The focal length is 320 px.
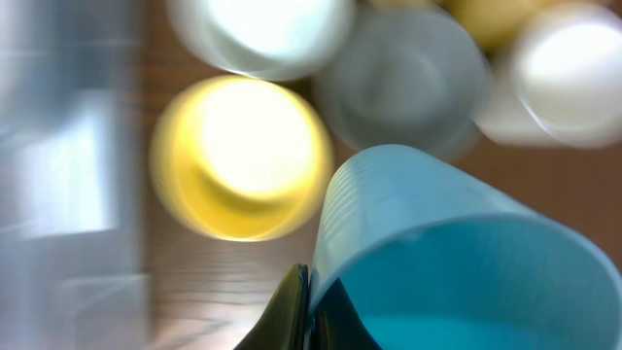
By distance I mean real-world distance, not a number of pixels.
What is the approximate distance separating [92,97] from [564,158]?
415mm

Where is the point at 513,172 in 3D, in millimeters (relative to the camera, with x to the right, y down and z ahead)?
(179, -1, 272)

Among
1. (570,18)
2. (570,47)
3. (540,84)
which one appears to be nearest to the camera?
(570,18)

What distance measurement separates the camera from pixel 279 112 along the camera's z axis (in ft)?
0.888

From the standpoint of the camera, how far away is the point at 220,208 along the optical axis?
254 mm

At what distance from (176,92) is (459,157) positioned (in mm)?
254

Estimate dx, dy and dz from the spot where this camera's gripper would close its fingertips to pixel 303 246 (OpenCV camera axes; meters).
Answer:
(-0.004, 0.028, 0.179)

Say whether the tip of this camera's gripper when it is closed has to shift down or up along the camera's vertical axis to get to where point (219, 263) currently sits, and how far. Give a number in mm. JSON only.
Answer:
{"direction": "down", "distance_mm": 44}

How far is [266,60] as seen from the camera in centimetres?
27.6

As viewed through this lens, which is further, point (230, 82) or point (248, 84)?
point (230, 82)

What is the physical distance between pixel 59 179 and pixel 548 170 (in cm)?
42.7

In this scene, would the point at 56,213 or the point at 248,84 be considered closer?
the point at 248,84

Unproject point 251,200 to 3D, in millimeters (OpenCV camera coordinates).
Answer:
(-49, 23, 273)

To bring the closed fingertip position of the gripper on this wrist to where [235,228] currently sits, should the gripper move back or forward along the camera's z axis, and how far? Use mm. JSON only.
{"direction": "forward", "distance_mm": 149}

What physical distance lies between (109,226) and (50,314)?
9.4 centimetres

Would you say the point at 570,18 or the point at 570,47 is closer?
the point at 570,18

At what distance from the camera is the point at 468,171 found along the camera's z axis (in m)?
0.273

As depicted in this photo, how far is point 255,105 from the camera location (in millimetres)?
265

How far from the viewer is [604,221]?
27.1 cm

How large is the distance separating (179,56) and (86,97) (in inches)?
3.44

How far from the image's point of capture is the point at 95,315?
0.897ft

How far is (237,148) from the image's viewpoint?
272mm

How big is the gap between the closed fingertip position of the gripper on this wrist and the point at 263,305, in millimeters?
200

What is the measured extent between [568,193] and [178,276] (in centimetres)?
34.7

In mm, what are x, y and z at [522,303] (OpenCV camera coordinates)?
(81, 49, 118)

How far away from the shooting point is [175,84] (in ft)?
0.912

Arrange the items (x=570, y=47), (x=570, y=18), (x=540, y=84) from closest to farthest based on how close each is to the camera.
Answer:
1. (x=570, y=18)
2. (x=570, y=47)
3. (x=540, y=84)
